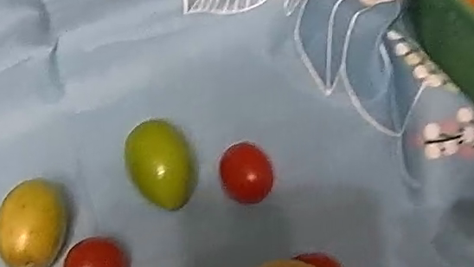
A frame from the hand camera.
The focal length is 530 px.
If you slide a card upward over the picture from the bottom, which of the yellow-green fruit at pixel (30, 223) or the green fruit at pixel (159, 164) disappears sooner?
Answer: the yellow-green fruit
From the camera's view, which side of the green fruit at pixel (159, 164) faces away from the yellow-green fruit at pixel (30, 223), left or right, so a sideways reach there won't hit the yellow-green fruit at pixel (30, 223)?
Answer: right
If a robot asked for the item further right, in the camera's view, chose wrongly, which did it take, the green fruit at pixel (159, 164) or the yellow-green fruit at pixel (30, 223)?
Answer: the yellow-green fruit
